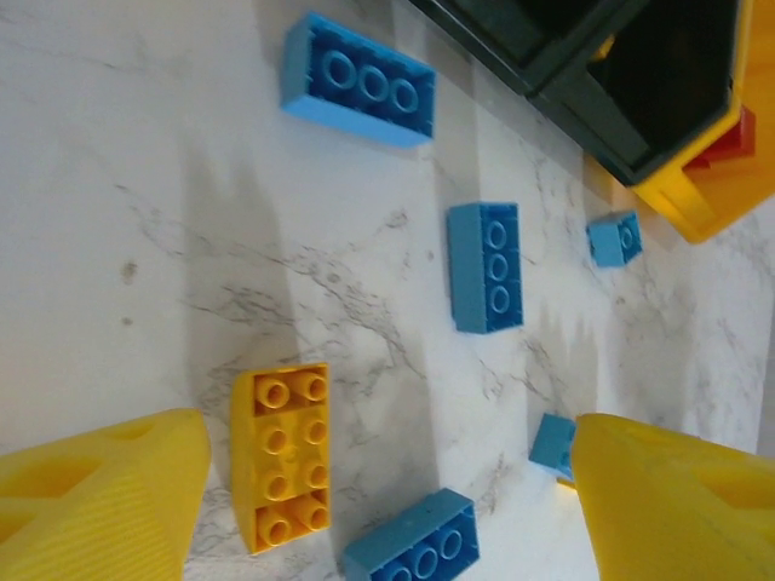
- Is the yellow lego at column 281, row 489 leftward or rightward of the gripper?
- Left
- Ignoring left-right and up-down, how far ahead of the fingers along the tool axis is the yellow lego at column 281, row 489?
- 1.6 inches
